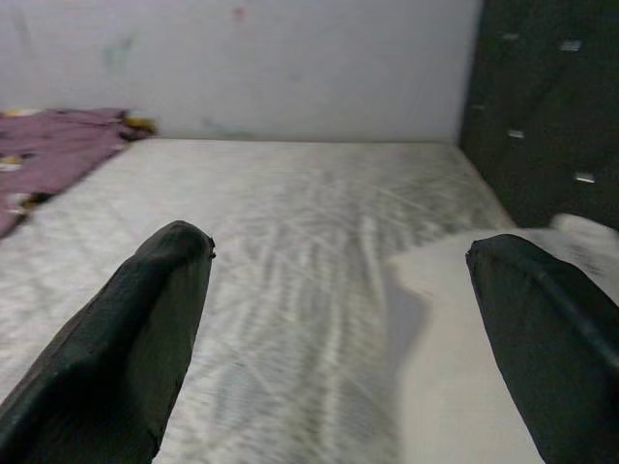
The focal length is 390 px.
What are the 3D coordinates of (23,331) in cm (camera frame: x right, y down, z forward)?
(-43.8, 15.5, 60.1)

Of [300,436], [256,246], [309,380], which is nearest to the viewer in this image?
[300,436]

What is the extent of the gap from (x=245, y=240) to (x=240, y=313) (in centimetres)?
21.8

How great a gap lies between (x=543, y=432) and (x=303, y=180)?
100.4 centimetres

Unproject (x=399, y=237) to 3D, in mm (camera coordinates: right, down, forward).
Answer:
(186, 17, 817)

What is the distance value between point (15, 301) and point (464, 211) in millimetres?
898

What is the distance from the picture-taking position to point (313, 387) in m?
0.512

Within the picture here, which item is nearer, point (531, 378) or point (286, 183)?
point (531, 378)

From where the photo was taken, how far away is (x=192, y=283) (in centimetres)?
8.7

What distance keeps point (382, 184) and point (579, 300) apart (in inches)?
38.77

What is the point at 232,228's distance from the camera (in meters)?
0.854

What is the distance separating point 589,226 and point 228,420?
1.826 ft

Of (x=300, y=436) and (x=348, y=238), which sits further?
(x=348, y=238)

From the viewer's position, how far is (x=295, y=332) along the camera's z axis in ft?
1.953

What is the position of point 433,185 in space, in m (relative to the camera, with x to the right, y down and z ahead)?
(0.320, -0.114, 1.019)

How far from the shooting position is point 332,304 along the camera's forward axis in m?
0.646

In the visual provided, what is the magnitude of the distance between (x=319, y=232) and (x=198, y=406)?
438mm

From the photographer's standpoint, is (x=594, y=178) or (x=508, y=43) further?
(x=508, y=43)

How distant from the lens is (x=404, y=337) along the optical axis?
447mm

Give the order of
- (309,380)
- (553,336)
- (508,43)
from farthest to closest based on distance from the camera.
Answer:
(508,43), (309,380), (553,336)

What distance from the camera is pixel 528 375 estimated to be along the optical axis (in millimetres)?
78

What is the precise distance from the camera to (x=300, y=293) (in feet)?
2.204

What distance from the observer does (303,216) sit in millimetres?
897
